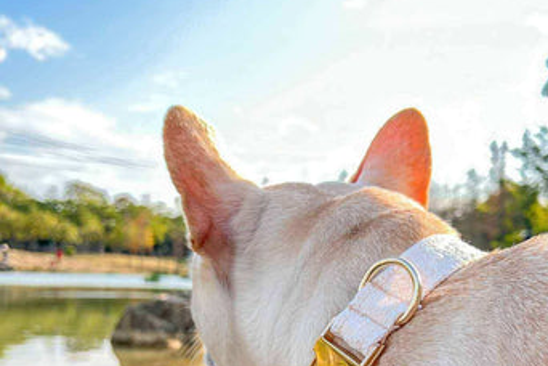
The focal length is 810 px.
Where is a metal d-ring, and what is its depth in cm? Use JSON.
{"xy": [414, 284], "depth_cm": 40.5}
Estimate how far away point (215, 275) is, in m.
0.527
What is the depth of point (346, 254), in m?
0.461
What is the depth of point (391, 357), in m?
0.403
